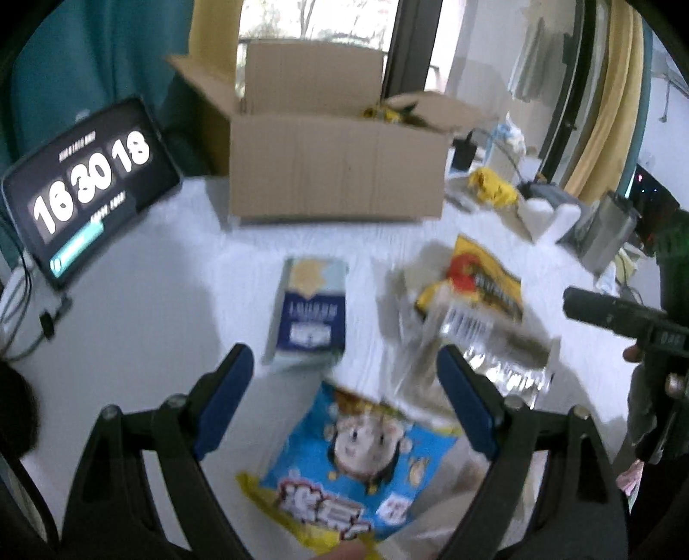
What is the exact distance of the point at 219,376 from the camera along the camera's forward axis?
0.083 metres

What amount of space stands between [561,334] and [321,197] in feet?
1.099

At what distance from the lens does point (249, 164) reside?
23.2 cm

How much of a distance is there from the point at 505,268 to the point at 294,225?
0.266 m

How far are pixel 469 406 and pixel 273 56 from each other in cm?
52.7

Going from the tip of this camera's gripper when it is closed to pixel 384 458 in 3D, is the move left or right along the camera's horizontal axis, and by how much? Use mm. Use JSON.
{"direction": "right", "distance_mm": 24}

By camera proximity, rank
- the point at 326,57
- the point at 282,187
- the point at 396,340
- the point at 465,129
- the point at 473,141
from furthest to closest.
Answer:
the point at 473,141
the point at 326,57
the point at 465,129
the point at 282,187
the point at 396,340

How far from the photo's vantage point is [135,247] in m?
0.239

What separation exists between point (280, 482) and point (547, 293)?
377mm

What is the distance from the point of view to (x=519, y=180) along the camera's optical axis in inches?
17.50

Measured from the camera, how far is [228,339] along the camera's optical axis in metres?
0.192

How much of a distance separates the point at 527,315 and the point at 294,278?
0.267 m

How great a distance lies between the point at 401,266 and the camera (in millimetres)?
284

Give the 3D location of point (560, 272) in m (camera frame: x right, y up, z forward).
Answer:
(0.362, 0.010, 0.326)

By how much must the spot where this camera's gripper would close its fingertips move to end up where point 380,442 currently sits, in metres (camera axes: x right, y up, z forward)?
(0.022, -0.058, -0.003)

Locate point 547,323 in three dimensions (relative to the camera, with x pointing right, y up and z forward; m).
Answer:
(0.252, -0.055, 0.248)

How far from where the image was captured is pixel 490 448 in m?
0.057

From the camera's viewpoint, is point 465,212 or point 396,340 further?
point 465,212

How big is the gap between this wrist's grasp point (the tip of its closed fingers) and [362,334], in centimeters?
8.8

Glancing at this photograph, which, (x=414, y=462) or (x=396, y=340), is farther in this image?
(x=396, y=340)

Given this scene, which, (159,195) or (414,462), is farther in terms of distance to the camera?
(159,195)

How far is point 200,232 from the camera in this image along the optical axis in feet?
0.899

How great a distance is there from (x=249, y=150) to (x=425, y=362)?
24.2 centimetres

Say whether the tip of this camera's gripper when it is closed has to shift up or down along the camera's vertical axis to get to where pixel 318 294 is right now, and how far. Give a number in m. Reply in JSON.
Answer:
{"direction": "up", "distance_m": 0.022}

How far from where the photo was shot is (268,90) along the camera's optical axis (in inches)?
14.52

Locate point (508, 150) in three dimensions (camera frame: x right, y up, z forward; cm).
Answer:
(35.0, 26.7, 42.3)

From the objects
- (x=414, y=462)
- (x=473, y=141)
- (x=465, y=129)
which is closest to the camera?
(x=414, y=462)
